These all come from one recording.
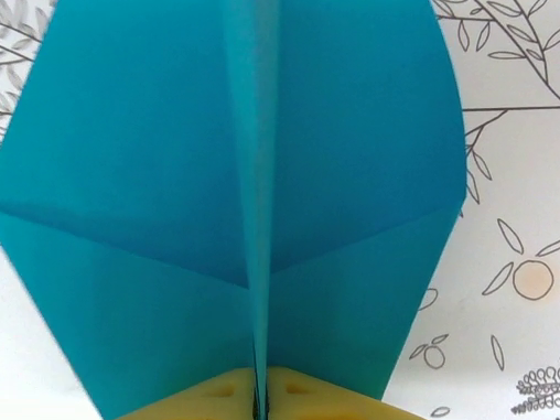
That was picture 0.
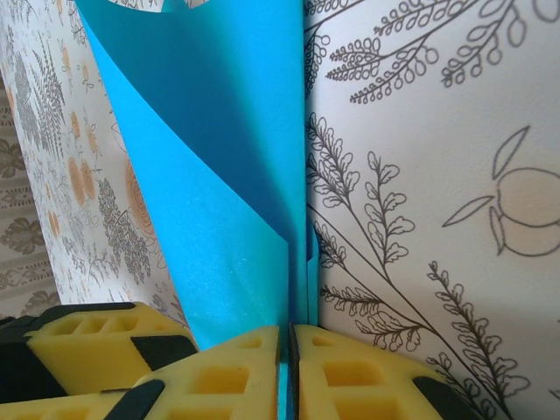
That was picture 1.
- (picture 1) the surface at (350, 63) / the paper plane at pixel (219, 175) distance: 42 mm
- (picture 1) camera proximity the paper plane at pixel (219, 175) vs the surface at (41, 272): the paper plane at pixel (219, 175)
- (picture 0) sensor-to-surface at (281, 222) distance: 96 mm
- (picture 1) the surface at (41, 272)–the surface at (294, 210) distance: 737 mm
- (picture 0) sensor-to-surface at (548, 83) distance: 98 mm
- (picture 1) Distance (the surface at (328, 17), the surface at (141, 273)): 176 mm
